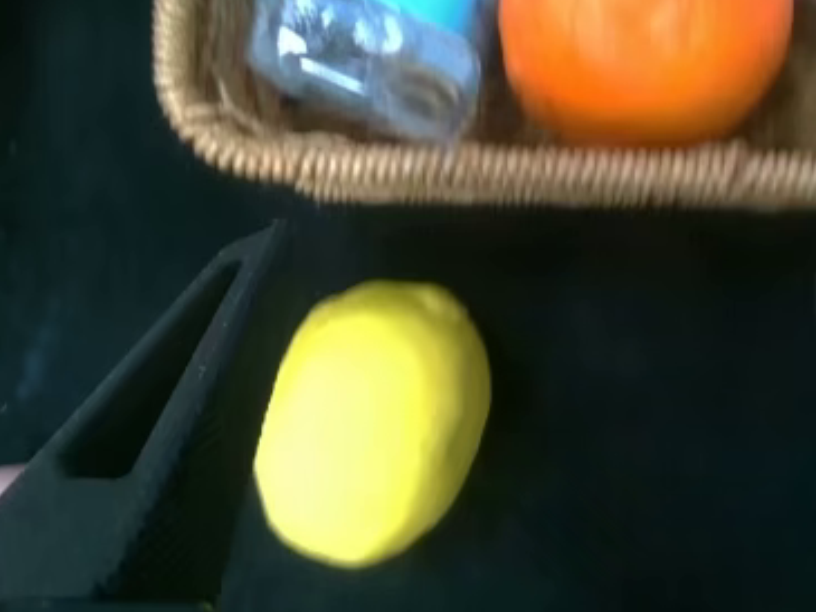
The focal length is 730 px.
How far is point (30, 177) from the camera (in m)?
0.235
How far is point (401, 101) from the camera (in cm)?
17.7
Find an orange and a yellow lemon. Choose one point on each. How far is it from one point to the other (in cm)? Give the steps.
Orange: at (644, 14), depth ~ 15.5 cm
Yellow lemon: at (376, 416), depth ~ 18.2 cm
Difference across the image ~ 11.0 cm
Depth difference = 18.2 - 15.5 = 2.7 cm
Distance = sqrt(difference across the image**2 + depth difference**2) = sqrt(11.0**2 + 2.7**2) = 11.3 cm
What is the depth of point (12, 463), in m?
0.240
